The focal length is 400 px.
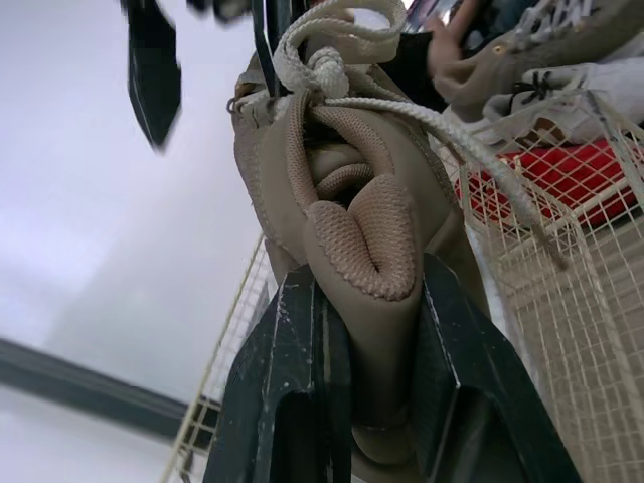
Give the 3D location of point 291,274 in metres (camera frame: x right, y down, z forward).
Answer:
(-0.006, 0.006, 0.072)

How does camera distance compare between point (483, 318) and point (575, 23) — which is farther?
point (575, 23)

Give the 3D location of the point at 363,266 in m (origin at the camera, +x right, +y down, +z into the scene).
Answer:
(0.007, 0.004, 0.066)

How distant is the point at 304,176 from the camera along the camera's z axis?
89 millimetres

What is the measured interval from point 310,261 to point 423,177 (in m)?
0.035

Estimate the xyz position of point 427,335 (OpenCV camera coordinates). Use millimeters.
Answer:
(16, 15, 63)

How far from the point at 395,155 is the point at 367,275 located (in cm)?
3.3

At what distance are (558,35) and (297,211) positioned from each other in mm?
438

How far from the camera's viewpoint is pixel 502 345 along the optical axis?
2.37 inches

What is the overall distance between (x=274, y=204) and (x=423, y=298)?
0.143ft

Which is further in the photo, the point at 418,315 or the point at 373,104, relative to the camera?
the point at 373,104

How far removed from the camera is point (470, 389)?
57 millimetres

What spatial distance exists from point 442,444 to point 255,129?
9.1 centimetres

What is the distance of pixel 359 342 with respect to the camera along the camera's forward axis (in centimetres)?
6.7

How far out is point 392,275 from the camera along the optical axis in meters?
0.066

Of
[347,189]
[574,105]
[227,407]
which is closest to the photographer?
[227,407]

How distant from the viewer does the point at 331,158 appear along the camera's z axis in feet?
0.304

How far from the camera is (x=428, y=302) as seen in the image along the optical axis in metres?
0.066

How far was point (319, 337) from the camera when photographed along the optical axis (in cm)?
6.2

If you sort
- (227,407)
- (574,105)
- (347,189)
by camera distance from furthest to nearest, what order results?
(574,105) → (347,189) → (227,407)

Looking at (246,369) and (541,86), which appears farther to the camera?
(541,86)

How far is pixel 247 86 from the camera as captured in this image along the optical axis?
0.135 metres
